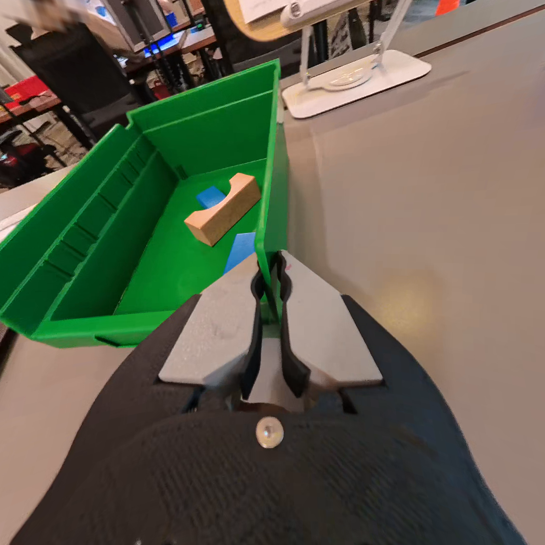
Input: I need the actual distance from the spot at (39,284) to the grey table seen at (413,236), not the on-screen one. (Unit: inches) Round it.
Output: 12 inches.
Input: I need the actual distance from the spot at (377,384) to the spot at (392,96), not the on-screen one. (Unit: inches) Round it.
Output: 17 inches.
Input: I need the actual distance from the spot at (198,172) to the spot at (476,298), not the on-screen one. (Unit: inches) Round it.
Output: 14 inches.
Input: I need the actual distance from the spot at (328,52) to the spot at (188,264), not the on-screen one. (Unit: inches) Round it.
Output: 105 inches.
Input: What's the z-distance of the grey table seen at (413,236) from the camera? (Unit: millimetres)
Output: 200 millimetres.
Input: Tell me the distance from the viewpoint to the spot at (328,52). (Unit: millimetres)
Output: 2002 millimetres.
